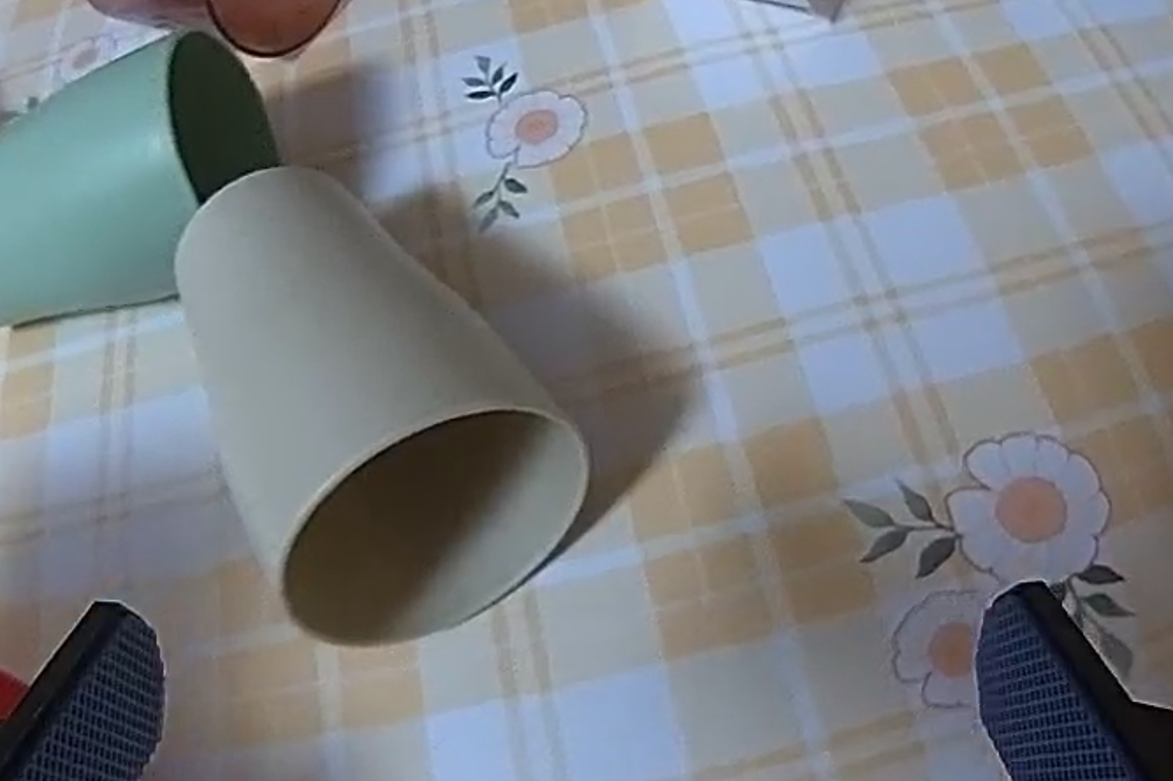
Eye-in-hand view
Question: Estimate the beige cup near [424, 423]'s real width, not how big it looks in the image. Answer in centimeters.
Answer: 6.2 centimetres

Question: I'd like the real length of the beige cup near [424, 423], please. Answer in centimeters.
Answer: 11.7 centimetres

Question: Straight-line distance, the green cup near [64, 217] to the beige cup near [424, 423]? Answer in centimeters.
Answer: 14.1 centimetres

